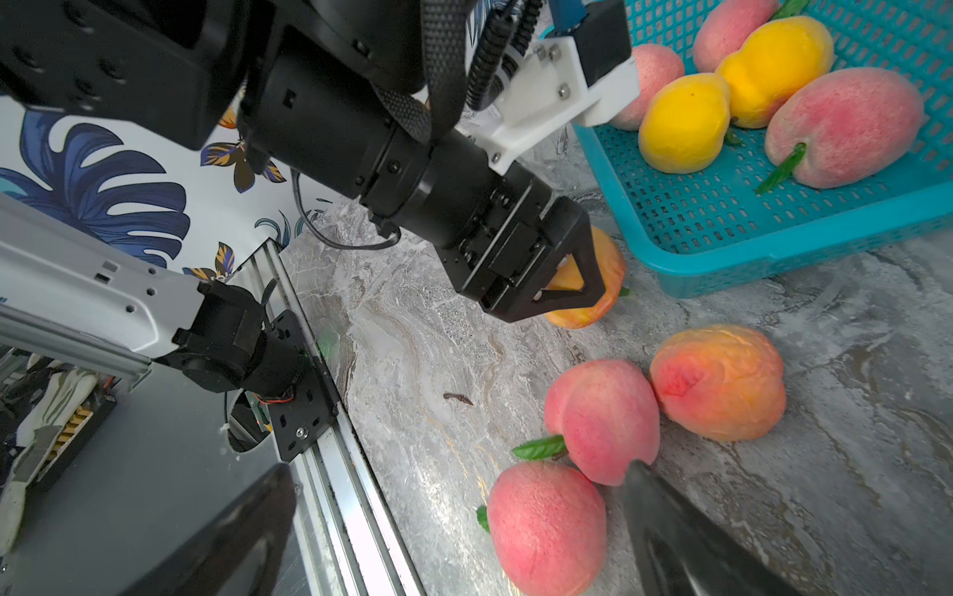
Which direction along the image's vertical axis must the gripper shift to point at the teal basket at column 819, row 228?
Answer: up
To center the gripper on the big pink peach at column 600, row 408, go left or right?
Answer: right
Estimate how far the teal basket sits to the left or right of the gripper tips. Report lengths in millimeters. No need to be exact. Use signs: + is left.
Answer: -192
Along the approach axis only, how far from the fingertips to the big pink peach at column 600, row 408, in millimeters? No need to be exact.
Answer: 91
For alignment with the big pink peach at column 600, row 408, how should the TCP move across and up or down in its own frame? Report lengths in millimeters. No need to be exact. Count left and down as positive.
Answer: [-84, 63]
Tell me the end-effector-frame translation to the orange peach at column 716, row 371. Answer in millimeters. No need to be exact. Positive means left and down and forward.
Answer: [-150, 40, 96]
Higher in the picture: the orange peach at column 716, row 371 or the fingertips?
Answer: The orange peach at column 716, row 371
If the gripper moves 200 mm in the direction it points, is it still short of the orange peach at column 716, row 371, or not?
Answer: No
